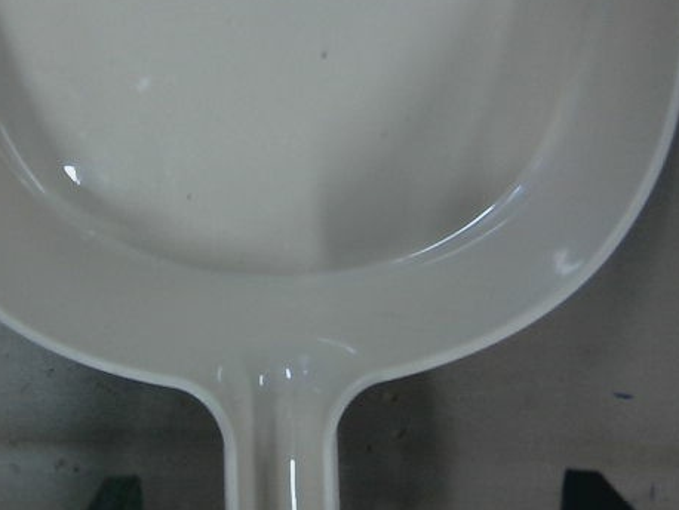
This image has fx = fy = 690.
| pixel x=482, y=414 distance to camera | 25.5 centimetres |
| distance from camera to pixel x=463, y=495 | 26.2 centimetres |
| pixel x=49, y=473 z distance from camera | 25.7 centimetres |
| pixel x=169, y=230 distance to camera | 23.6 centimetres |
| pixel x=91, y=55 depth from viewpoint | 22.2 centimetres |
| point-to-point distance pixel x=169, y=230–pixel x=129, y=42 | 6.4 centimetres |
